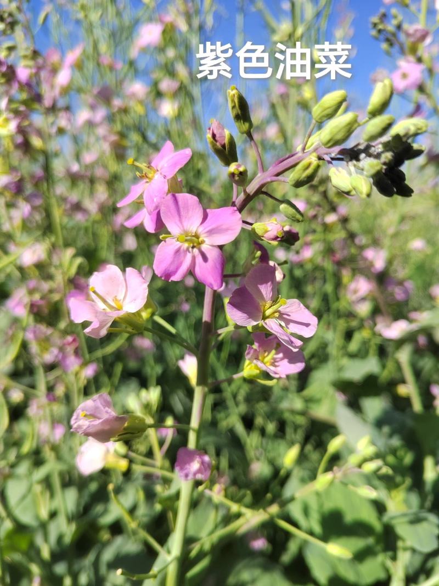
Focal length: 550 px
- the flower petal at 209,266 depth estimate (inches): 4
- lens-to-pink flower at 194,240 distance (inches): 4
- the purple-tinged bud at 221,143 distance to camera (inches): 4
